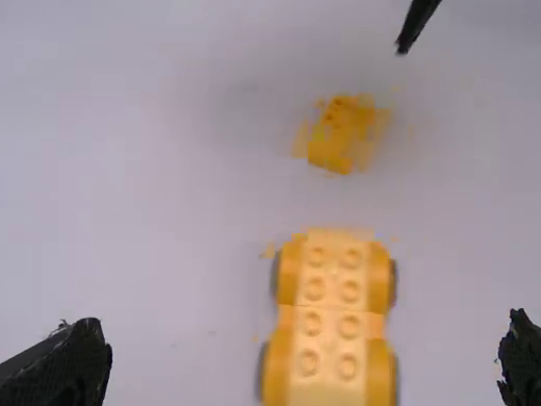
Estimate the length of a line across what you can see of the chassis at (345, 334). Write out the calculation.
Actual size: about 5.0 cm
Edges: (273, 331), (386, 336)
Size in the image = sqrt((386 - 273)^2 + (336 - 331)^2) = 113 px
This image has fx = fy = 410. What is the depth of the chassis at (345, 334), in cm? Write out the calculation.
Depth = focal length * actual size / size in the image = 410 * 5.0 / 113 = 18.1 cm
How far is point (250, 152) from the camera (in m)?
0.28
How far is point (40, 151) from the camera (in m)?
0.29
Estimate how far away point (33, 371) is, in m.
0.07
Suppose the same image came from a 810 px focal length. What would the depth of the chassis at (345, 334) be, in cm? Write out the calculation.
Depth = focal length * actual size / size in the image = 810 * 5.0 / 113 = 35.8 cm
